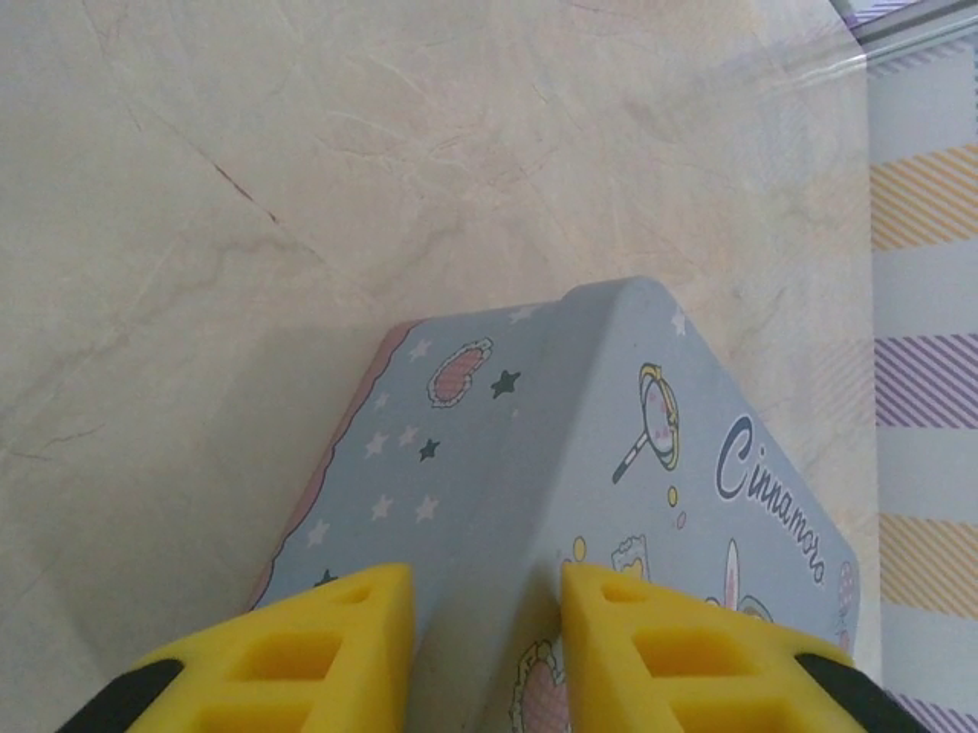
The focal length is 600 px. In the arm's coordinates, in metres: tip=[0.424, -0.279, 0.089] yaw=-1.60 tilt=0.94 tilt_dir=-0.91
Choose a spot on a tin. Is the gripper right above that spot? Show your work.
Tin: pixel (581, 428)
Spot straight below the gripper: (485, 595)
Gap right in the image ≈ 0.013 m
Gap up in the image ≈ 0.025 m
Image right, in the arm's axes = (cos(yaw), sin(yaw)) = (cos(-1.60), sin(-1.60)) = (-0.029, -1.000)
Image up, in the arm's axes = (-sin(yaw), cos(yaw)) = (1.000, -0.029)
Move = gap right · image right + gap up · image up = 0.013 · (-0.029, -1.000) + 0.025 · (1.000, -0.029) = (0.025, -0.014) m
New position = tip + move = (0.424, -0.279) + (0.025, -0.014) = (0.449, -0.293) m
Length of the move = √(0.025² + (-0.014)²) = 0.029 m
Lined up (within 0.02 m)? 0.029 ≥ 0.02, so no
